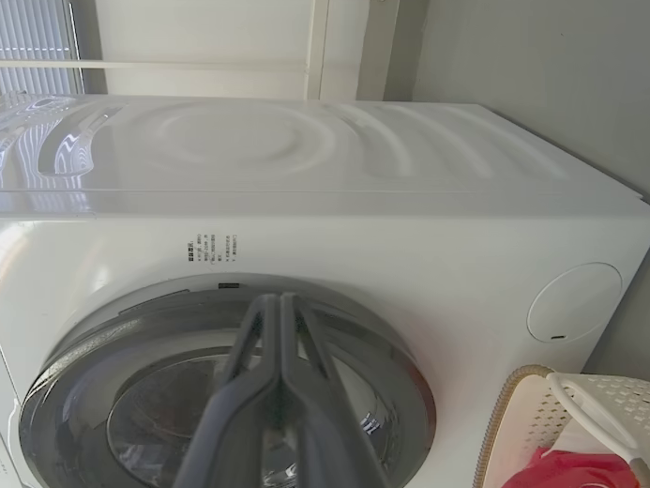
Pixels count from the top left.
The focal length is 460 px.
Find the real distance, not the image one, between the point at (371, 263) and the point at (338, 153).
A) 131mm
B) 274mm
C) 30mm
D) 63mm
A) 131mm
Find the real distance, not the image one, between the point at (587, 191) and the point at (407, 136).
A) 188mm
B) 93mm
A) 188mm
Find the real distance, not the image one, between the point at (405, 297) and the point at (152, 105).
A) 380mm
B) 180mm
A) 380mm
Which one is less deep in the scene, the point at (152, 105) or the point at (371, 263)?
A) the point at (152, 105)
B) the point at (371, 263)
B) the point at (371, 263)
Tell me how far into the scene the point at (338, 153) sits, measured from the camera.
A) 261mm
B) 140mm
C) 910mm
D) 488mm
D) 488mm
Please report the distance between the lens and the point at (587, 191).
A) 309mm
B) 757mm
C) 484mm
D) 197mm
C) 484mm
For the point at (407, 136) and the point at (405, 297), whose distance to the camera is larger?
A) the point at (405, 297)
B) the point at (407, 136)
B) the point at (407, 136)
Is the point at (452, 357) less than 300mm from the camera?
A) Yes
B) No
B) No
